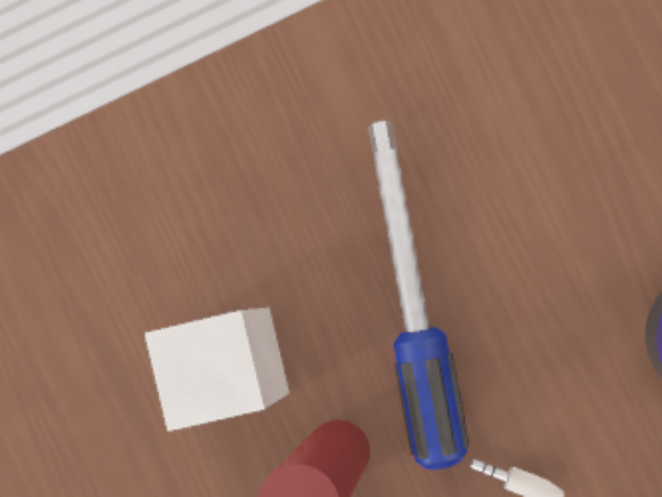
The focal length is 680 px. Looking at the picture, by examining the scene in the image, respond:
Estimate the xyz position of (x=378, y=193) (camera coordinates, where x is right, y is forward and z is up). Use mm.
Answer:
(18, 250, 20)

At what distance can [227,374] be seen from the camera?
0.733 feet

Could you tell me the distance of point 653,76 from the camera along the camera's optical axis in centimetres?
23.4

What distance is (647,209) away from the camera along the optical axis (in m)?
0.232

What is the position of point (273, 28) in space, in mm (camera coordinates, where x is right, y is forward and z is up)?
(-20, 261, 80)

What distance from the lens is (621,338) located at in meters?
0.231

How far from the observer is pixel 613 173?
9.25 inches

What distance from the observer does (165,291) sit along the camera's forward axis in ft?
0.864

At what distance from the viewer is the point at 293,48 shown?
0.851ft

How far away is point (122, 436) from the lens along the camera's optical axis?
0.264 meters

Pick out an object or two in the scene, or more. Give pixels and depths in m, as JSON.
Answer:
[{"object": "screwdriver", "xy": [420, 342], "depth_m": 0.225}, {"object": "cylinder", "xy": [313, 486], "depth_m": 0.185}, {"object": "plug", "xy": [523, 484], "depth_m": 0.227}]
